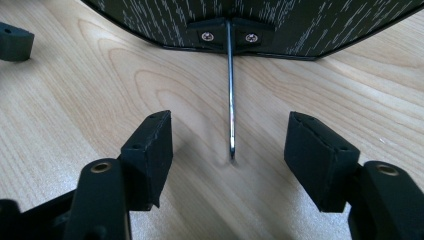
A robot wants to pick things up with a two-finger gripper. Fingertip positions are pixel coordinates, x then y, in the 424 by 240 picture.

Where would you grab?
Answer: [[207, 109], [255, 108]]

